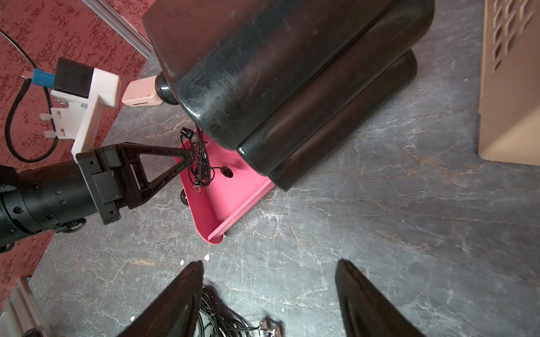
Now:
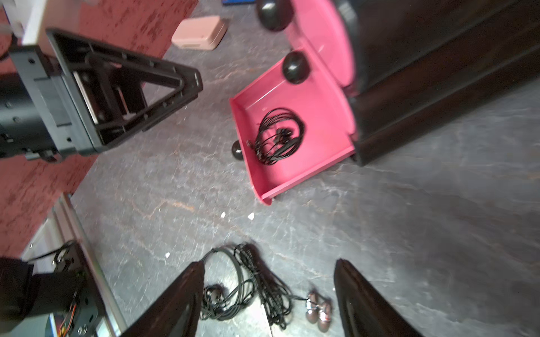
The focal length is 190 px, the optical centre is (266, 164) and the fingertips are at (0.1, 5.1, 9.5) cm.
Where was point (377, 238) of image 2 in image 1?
[310, 252]
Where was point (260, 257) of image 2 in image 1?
[218, 296]
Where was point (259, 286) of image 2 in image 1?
[217, 326]
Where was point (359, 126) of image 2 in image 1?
[255, 168]
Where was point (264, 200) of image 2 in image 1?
[211, 240]
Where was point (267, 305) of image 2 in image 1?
out of view
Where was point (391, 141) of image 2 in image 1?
[299, 167]
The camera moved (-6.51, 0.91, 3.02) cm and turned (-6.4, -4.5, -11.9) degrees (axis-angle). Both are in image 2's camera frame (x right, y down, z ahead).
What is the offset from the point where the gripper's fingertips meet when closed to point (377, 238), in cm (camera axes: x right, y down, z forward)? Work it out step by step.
Match in image 1: (310, 252)
Lens distortion: small
Corrected for the turn = (310, 252) rotated by (6.4, 4.5, 11.9) degrees = (307, 237)
Parallax in x = 307 - 377 = -70 px
Pixels from centre = 307 - 266 = 41 px
Depth = (focal length · move right - pixels from centre · move ahead) / parallax = (190 · (-6.51) - 41 · 3.02) / (-70) = (-1236.9 - 123.82) / (-70) = -1360.72 / (-70) = 19.4 cm
Right of the camera ≈ 11.4 cm
Down from the camera ≈ 7.0 cm
Offset = (right, down, depth) - fingertips = (11.4, 7.0, 19.4) - (0.1, 5.1, 9.5) = (11.3, 1.9, 9.9) cm
If I closed now, would that point be between the fingertips? no
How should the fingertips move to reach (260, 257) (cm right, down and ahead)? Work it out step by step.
Match in image 1: (218, 296)
Lens distortion: small
Corrected for the turn = (218, 296) rotated by (6.4, 4.5, 11.9) degrees = (214, 255)
Parallax in x = 214 - 260 = -46 px
Pixels from centre = 214 - 266 = -52 px
Depth = (focal length · move right - pixels from centre · move ahead) / parallax = (190 · (-6.51) - (-52) · 3.02) / (-46) = (-1236.9 - (-157.04)) / (-46) = -1079.86 / (-46) = 23.5 cm
Right of the camera ≈ -0.8 cm
Down from the camera ≈ 10.7 cm
Offset = (right, down, depth) - fingertips = (-0.8, 10.7, 23.5) - (0.1, 5.1, 9.5) = (-0.9, 5.6, 14.0) cm
If I closed now, would that point be between the fingertips? no
